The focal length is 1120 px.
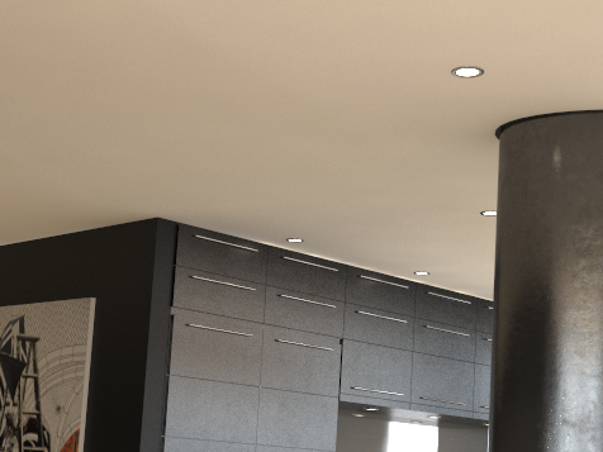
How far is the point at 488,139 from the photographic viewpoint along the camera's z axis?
452 cm

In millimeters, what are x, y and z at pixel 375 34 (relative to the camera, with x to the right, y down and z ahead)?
(219, -578, 3512)

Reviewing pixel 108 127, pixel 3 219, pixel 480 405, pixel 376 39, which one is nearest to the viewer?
pixel 376 39

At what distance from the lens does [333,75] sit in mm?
3874

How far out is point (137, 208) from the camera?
6016mm

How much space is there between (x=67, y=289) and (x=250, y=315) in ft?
3.68

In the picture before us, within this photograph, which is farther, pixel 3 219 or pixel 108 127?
pixel 3 219

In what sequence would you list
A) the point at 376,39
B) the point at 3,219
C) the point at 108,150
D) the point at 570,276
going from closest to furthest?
the point at 376,39
the point at 570,276
the point at 108,150
the point at 3,219

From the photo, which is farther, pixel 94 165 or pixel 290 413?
pixel 290 413

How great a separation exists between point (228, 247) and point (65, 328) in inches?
43.1

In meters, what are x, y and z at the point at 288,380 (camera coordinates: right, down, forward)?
(-0.08, 0.94, 6.78)

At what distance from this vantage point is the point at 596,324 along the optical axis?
3.97m

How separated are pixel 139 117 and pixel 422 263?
3.16 metres

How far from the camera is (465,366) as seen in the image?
8113 mm

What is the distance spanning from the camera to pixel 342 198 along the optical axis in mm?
5573

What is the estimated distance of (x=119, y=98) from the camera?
4199 millimetres

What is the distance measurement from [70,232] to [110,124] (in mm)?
2359

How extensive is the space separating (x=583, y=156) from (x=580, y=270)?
408mm

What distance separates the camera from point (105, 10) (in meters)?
3.39

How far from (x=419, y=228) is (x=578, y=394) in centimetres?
232

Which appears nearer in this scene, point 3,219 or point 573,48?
point 573,48

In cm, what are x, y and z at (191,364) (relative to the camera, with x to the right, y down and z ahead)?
(-61, 78, 623)

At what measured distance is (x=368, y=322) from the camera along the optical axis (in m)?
7.38
